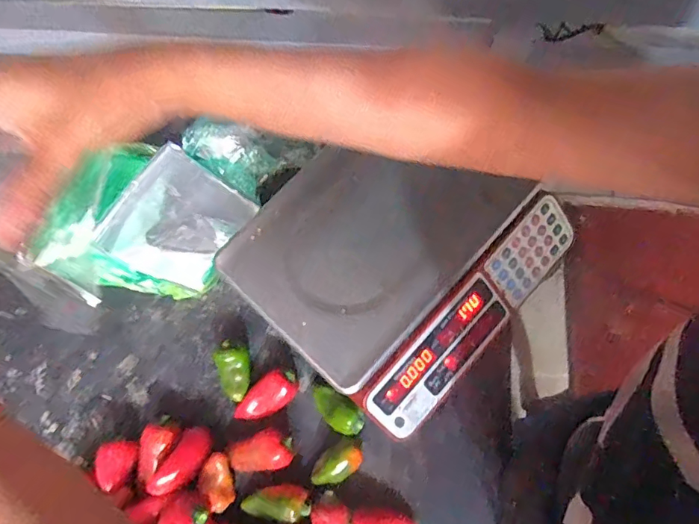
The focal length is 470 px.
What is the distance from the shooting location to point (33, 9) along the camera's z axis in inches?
24.41

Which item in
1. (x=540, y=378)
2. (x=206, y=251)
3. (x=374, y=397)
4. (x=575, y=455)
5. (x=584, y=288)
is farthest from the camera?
(x=540, y=378)

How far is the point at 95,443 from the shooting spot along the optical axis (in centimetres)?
60.4

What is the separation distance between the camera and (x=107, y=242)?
2.084 feet

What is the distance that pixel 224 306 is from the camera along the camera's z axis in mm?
651

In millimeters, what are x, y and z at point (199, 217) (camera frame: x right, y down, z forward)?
(-210, -62, 661)

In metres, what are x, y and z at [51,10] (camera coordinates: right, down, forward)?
(-0.396, -0.334, 0.628)

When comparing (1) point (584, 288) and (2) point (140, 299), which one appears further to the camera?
(1) point (584, 288)

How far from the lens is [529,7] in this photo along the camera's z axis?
0.546 meters

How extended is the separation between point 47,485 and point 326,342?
34.2 centimetres

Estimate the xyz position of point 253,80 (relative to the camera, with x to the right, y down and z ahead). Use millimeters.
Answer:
(-54, -102, 266)

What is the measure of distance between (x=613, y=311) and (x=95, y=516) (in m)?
0.934

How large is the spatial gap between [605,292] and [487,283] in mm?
468

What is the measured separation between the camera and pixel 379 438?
58.6cm

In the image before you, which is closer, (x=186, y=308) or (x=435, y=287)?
(x=435, y=287)

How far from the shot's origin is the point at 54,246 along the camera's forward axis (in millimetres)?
620

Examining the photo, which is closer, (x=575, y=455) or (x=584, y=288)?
(x=575, y=455)

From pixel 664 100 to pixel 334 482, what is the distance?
500mm

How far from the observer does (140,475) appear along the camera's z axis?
1.850ft

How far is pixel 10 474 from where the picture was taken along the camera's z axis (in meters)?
0.191

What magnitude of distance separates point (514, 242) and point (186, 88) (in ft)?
1.430

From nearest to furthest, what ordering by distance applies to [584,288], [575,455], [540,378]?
[575,455]
[584,288]
[540,378]

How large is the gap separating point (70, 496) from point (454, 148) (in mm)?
282
